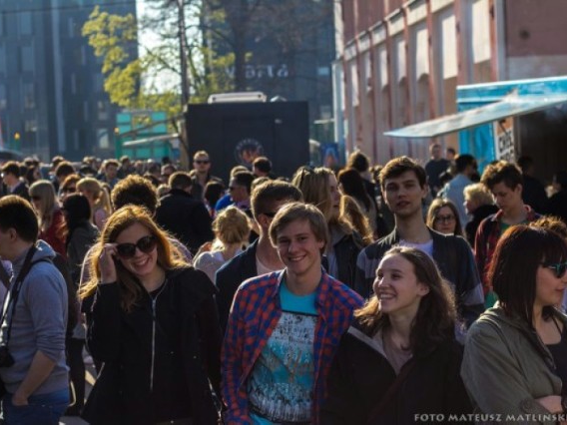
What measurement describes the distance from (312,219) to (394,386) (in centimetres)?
106

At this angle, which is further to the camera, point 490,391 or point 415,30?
point 415,30

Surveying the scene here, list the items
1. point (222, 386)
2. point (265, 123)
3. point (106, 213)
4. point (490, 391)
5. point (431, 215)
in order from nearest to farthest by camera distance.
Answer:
1. point (490, 391)
2. point (222, 386)
3. point (431, 215)
4. point (106, 213)
5. point (265, 123)

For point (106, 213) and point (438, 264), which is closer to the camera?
point (438, 264)

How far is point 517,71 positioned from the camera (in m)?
28.1

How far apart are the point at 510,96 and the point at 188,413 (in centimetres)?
1344

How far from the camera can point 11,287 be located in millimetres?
7286

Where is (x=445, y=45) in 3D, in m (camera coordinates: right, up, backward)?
(3.74, 3.85, -33.61)

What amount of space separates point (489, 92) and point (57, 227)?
30.1ft

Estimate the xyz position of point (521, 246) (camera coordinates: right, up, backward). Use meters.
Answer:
(0.83, -0.12, -5.11)

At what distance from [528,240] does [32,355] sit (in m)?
3.03

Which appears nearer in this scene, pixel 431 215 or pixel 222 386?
pixel 222 386

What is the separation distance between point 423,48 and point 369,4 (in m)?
9.78

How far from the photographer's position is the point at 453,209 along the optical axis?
10.6 meters

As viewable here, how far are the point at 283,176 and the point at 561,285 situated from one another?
22.3 m

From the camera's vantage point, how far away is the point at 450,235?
7423 mm

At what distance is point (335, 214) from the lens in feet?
28.0

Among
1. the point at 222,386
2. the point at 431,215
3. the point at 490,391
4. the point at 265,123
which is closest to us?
the point at 490,391

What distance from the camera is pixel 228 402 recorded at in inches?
241

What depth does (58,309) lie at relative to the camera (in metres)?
7.19

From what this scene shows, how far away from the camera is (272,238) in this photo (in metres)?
6.29

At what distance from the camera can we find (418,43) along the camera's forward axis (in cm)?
3724

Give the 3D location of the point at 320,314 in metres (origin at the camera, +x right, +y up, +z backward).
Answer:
(0.16, -0.43, -6.06)
